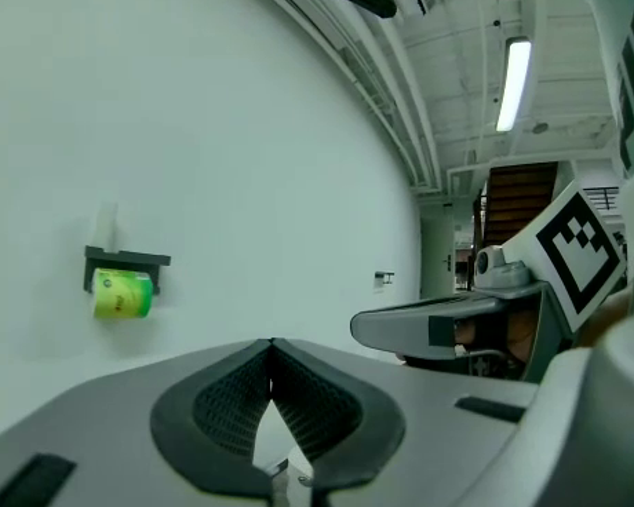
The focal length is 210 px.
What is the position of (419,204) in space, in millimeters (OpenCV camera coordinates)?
(2282, -1029, 4426)

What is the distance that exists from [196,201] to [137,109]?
11.61 inches

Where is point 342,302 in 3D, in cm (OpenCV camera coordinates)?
(14.9, 28.2, 121.0)

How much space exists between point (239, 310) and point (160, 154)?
51.1 cm

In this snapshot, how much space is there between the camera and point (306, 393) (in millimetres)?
79

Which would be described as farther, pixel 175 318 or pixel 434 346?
pixel 175 318

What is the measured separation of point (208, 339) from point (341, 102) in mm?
1604

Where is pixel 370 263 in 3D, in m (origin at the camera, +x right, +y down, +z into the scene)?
(0.399, 0.079, 1.588)

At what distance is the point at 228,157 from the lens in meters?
0.563

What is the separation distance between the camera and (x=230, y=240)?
58.9 centimetres

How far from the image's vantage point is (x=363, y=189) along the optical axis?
1.488 metres

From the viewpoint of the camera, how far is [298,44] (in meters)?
0.882

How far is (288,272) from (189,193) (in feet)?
1.555

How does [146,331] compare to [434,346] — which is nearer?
[434,346]

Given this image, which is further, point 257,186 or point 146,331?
point 257,186

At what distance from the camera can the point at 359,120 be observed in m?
1.542

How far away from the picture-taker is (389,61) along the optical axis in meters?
1.316

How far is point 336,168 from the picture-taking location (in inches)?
45.62

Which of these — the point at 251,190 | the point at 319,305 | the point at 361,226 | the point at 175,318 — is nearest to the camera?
the point at 175,318

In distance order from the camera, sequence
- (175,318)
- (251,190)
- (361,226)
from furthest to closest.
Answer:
(361,226)
(251,190)
(175,318)

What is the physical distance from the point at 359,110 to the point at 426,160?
5.265 feet

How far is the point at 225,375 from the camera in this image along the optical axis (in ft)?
0.219

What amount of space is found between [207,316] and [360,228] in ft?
3.738
